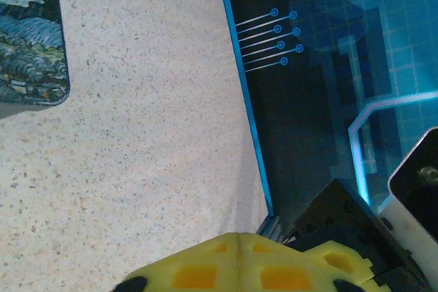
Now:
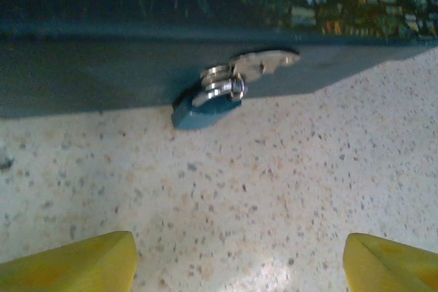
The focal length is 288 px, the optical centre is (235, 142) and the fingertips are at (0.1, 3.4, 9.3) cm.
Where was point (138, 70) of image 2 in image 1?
out of view
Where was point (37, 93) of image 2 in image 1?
out of view
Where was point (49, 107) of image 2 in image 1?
out of view
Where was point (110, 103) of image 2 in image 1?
out of view
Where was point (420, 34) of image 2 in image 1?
[28, 96]
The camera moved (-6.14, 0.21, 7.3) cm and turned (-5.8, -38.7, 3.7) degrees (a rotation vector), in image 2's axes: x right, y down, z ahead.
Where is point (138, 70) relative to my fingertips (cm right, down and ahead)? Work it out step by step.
Same point in image 1: out of view, so can't triangulate
Depth by eye ≈ 7.6 cm
Right of the camera = (x − centre x) × depth ÷ focal length = (138 − 235) × 7.6 ÷ 288 = -2.6 cm
Down from the camera = (y − centre y) × depth ÷ focal length = (70 − 142) × 7.6 ÷ 288 = -1.9 cm
From the fingertips = (right, down, depth) − fingertips = (-2.6, -1.9, 7.6) − (0.1, 3.4, 9.3) = (-2.7, -5.3, -1.7) cm
Between the fingers? no
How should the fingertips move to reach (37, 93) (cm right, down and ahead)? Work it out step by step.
Same point in image 1: out of view, so can't triangulate
Depth by eye ≈ 8.1 cm
Right of the camera = (x − centre x) × depth ÷ focal length = (37 − 235) × 8.1 ÷ 288 = -5.6 cm
Down from the camera = (y − centre y) × depth ÷ focal length = (93 − 142) × 8.1 ÷ 288 = -1.4 cm
From the fingertips = (right, down, depth) − fingertips = (-5.6, -1.4, 8.1) − (0.1, 3.4, 9.3) = (-5.7, -4.8, -1.2) cm
Between the fingers? no
